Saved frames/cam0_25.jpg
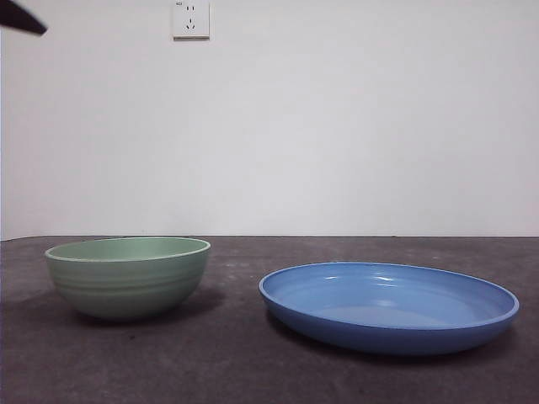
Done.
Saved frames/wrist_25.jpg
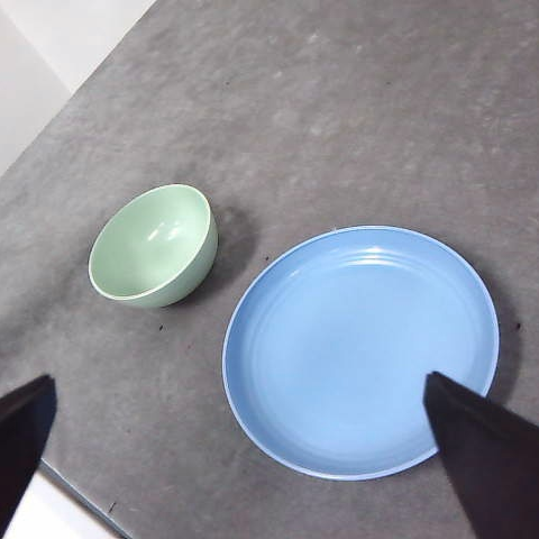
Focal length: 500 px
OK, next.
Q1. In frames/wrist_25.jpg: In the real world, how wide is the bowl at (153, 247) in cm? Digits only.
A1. 13.2

